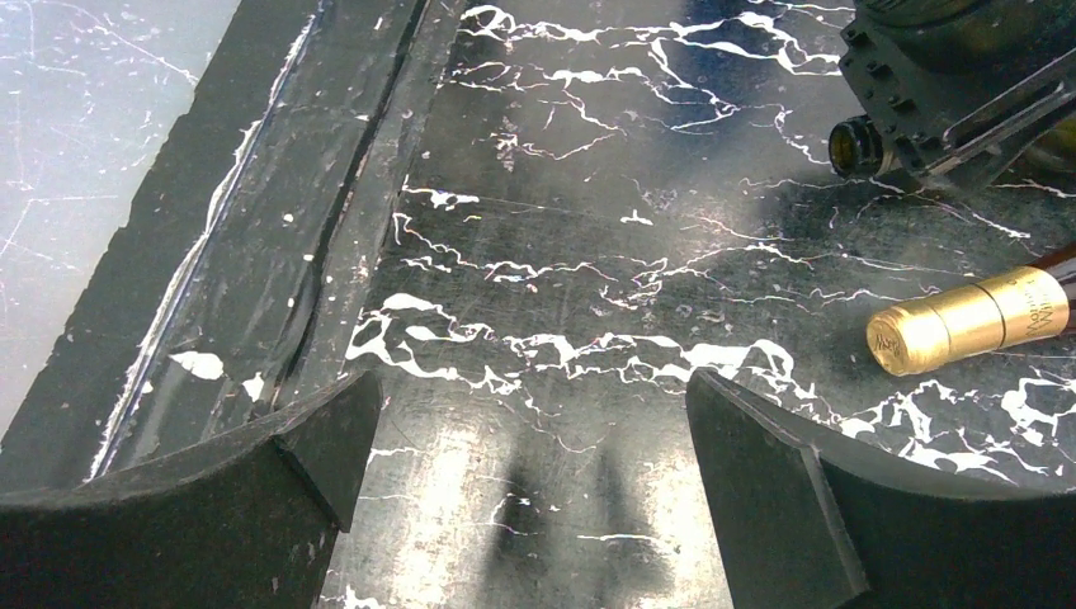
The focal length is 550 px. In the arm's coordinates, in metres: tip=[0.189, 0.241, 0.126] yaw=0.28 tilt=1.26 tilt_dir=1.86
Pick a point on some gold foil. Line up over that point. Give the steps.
Gold foil: at (1003, 311)
Going straight down, the gripper lands at: (543, 443)
Offset right in the image ~ 0.178 m
Offset up in the image ~ 0.037 m
Image right, in the arm's axes = (cos(yaw), sin(yaw)) = (cos(0.28), sin(0.28)) = (0.961, 0.276)
Image up, in the arm's axes = (-sin(yaw), cos(yaw)) = (-0.276, 0.961)
Move = offset right * image right + offset up * image up = 0.178 * (0.961, 0.276) + 0.037 * (-0.276, 0.961) = (0.161, 0.085) m
Target = tip + move = (0.189, 0.241) + (0.161, 0.085) = (0.350, 0.326) m
Length of the move = sqrt(0.161**2 + 0.085**2) = 0.182 m
Lined up before moving (within 0.02 m)? 0.182 >= 0.02, so no
